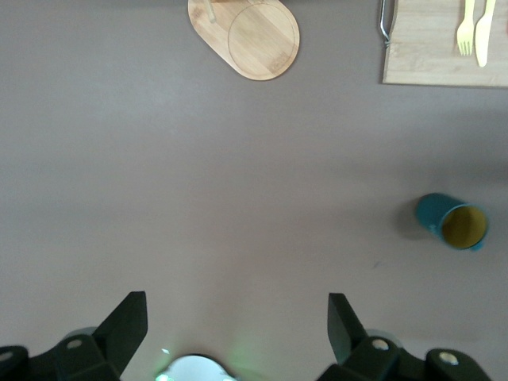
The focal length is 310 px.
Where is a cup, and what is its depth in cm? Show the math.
Location: (457, 221)
Opposite edges: (444, 242), (459, 199)
Size in pixels = √((459 − 444)² + (242 − 199)²) = 46 px
True size ≈ 8.4 cm
Depth = focal length × true size ÷ size in pixels = 310 × 8.4 ÷ 46 = 56.6 cm
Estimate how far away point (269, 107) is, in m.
0.58
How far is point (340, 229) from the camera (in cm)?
63.0
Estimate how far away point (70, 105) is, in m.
0.61
